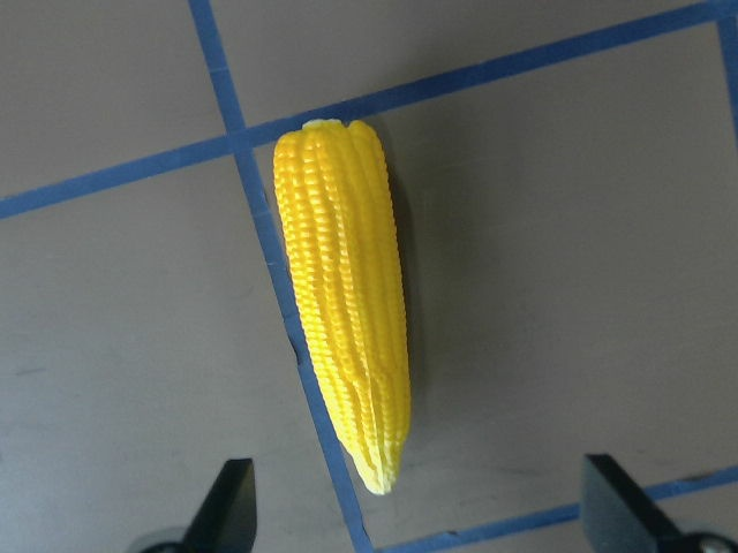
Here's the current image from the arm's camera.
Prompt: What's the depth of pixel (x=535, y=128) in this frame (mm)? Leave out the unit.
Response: 260

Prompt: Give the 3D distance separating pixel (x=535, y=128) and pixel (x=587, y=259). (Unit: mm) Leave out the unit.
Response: 71

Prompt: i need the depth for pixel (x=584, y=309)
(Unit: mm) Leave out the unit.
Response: 276

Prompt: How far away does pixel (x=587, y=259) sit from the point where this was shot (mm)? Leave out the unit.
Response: 272

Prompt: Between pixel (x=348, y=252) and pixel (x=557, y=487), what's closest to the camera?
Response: pixel (x=348, y=252)

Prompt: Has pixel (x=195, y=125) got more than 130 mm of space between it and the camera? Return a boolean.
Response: true

